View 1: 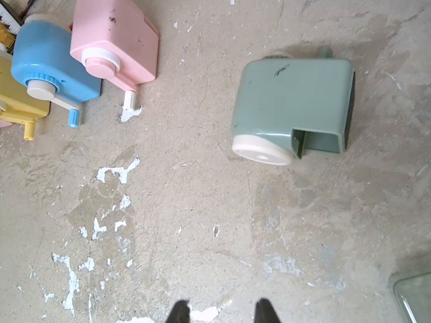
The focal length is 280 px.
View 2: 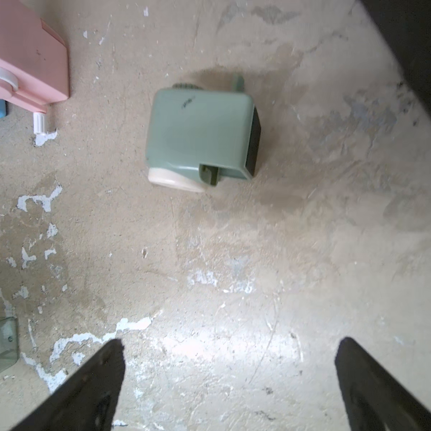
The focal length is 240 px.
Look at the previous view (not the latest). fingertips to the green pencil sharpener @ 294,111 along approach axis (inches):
4.6
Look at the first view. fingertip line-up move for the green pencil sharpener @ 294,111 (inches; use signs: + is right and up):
[1.9, 1.2]
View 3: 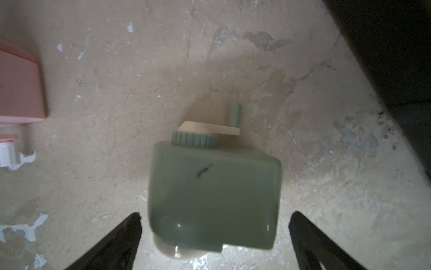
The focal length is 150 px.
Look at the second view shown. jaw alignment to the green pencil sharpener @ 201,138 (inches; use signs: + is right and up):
[-0.8, 2.3]
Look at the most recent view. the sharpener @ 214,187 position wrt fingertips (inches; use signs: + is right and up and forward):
[0.0, 1.0, 0.1]
